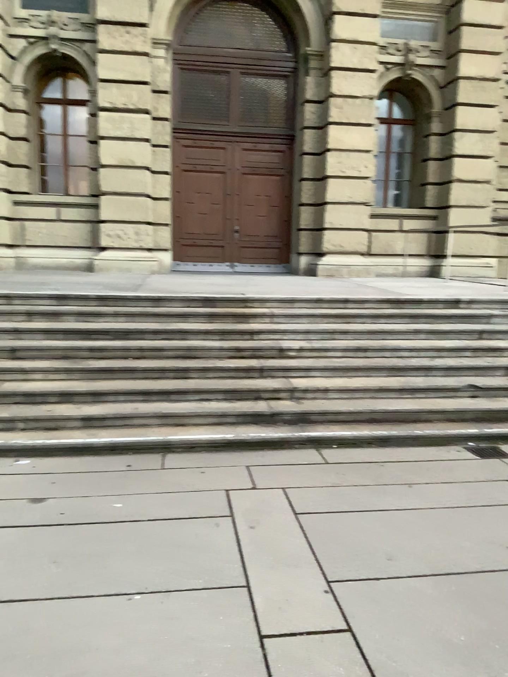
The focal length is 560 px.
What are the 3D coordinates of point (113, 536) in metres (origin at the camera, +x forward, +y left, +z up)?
(3.15, 0.78, -1.16)

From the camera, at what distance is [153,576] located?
2770 millimetres

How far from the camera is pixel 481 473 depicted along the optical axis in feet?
13.8

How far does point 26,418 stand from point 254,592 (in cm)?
292

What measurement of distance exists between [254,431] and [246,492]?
44.3 inches

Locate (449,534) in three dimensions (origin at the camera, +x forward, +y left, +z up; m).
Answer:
(3.27, -1.15, -1.18)

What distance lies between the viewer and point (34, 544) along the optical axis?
3.05m

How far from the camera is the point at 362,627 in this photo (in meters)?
2.43

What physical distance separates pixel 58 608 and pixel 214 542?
901 mm

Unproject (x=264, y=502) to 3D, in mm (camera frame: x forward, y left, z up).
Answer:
(3645, -76, -1113)

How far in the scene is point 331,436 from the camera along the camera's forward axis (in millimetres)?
4902

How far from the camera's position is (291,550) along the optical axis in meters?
3.05

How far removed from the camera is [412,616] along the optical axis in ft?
8.23

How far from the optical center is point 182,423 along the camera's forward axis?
4.95m

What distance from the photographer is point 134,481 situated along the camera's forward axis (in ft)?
12.9

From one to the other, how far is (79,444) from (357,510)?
2340mm

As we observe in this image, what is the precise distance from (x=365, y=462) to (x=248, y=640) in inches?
88.6
